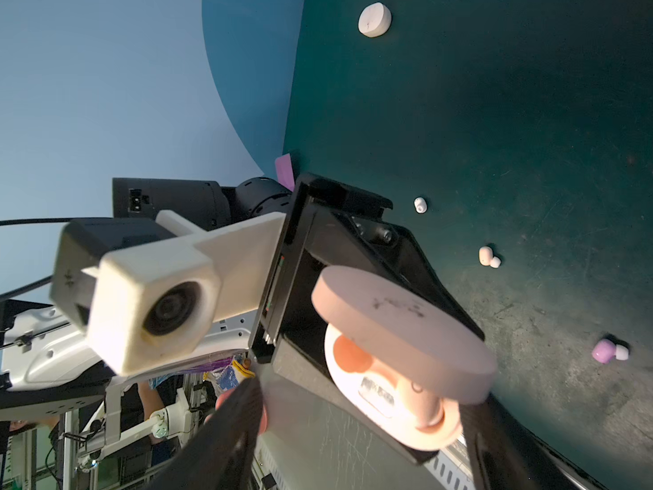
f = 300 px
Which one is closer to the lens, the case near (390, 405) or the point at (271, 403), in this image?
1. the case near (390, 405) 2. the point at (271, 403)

1

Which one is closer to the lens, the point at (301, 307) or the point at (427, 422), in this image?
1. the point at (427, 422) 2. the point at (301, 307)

1

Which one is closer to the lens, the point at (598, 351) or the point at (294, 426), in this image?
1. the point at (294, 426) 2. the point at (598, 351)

2

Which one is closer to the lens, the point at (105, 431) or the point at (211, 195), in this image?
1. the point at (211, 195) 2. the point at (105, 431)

1

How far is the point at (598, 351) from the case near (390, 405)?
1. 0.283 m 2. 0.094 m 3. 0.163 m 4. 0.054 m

1

